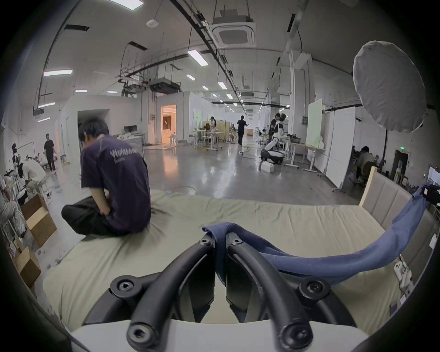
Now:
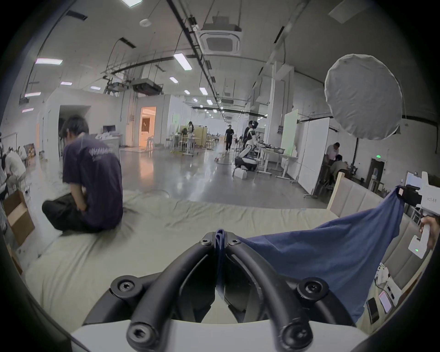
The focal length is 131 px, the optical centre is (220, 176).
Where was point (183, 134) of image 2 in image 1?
[206, 129]
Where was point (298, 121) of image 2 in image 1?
[323, 111]
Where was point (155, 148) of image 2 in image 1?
[178, 144]
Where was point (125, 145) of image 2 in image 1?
[148, 143]
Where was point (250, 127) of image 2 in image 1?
[277, 120]
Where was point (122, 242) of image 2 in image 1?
[151, 247]
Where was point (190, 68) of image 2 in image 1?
[206, 64]
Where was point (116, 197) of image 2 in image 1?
[143, 199]
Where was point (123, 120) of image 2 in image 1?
[144, 119]
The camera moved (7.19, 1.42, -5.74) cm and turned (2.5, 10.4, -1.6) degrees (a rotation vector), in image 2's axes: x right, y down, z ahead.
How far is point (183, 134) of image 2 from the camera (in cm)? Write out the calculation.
In image 1: (206, 129)
Lens distortion: small
With the camera's turn undone = (206, 129) rotated by (-2.5, -10.4, 1.6) degrees = (183, 133)
Disparity in y = 133 - 134 = -1 px, too small to triangulate
Depth by eye ≈ 596.8 cm
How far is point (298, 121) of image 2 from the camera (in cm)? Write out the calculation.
In image 1: (323, 111)
Lens distortion: too large to triangulate
Depth by eye ≈ 355.3 cm
